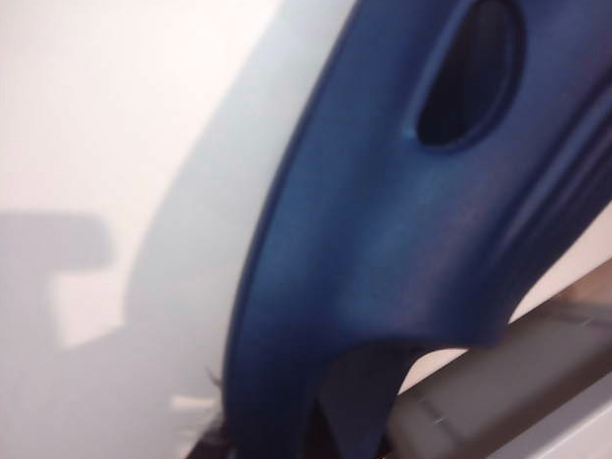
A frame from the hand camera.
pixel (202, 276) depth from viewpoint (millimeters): 217
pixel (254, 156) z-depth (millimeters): 215
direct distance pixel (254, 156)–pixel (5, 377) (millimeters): 151
